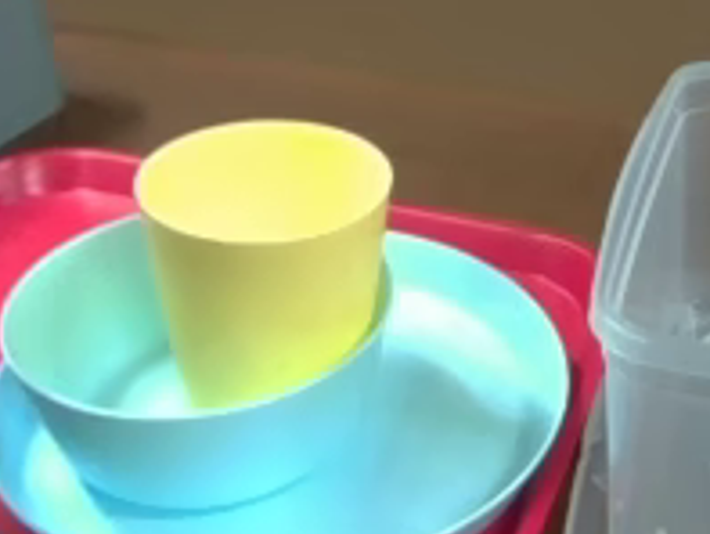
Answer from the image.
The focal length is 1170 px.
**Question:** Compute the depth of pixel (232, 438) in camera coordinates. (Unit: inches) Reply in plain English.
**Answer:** The camera is separated from pixel (232, 438) by 13.7 in.

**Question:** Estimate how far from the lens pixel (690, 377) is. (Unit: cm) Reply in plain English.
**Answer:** Seen from the camera, pixel (690, 377) lies at a depth of 26.3 cm.

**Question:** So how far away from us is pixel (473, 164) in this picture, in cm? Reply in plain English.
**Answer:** The range from the camera to pixel (473, 164) is 57.8 cm.

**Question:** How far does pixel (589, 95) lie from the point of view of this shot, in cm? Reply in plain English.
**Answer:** The camera is separated from pixel (589, 95) by 63.4 cm.

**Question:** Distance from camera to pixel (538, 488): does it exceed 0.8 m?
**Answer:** no

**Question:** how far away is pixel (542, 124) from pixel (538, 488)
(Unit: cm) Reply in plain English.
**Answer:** The direct distance between pixel (538, 488) and pixel (542, 124) works out to 30.1 cm.

